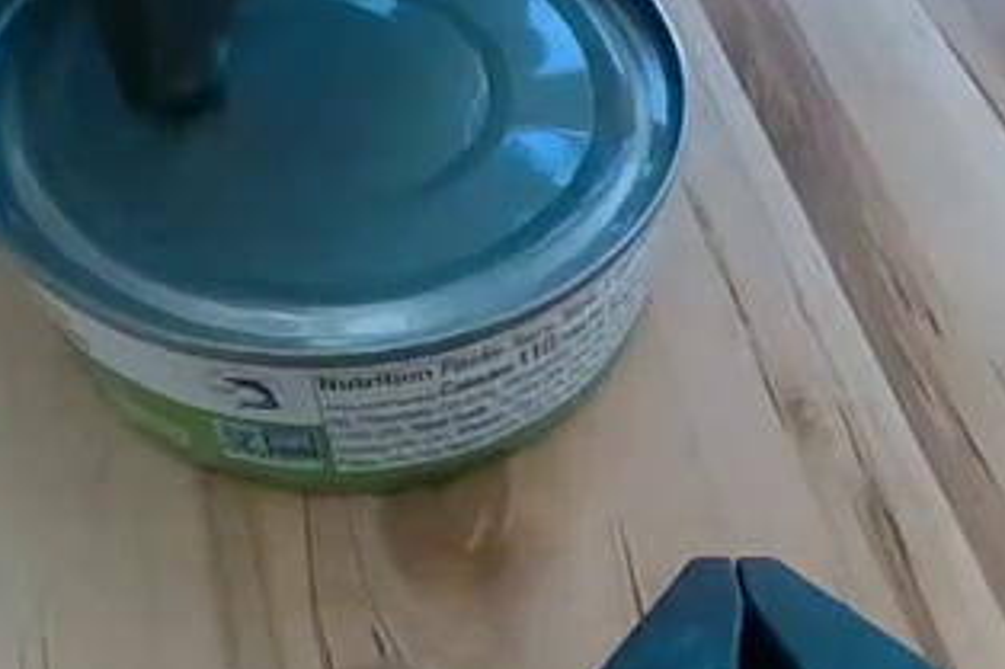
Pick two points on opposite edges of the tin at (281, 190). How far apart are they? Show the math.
Real size ≈ 8.6 cm
Endpoints: (22, 271), (679, 67)
Size in pixels = √((679 - 22)² + (271 - 67)²) = 688 px
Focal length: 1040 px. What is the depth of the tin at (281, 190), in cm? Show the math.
Distance from the camera = focal length × real size / size in pixels = 1040 × 8.6 / 688 = 13.0 cm
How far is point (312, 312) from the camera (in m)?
0.119
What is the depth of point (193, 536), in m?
0.127
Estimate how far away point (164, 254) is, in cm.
12.1
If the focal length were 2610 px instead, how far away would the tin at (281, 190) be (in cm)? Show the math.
Distance from the camera = focal length × real size / size in pixels = 2610 × 8.6 / 688 = 32.6 cm
